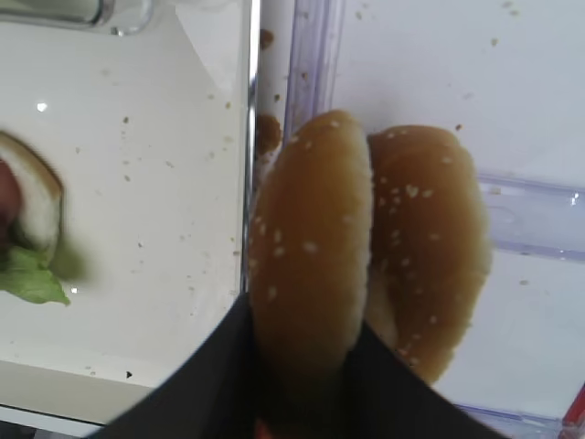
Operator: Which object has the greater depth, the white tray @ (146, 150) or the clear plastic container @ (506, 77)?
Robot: The white tray
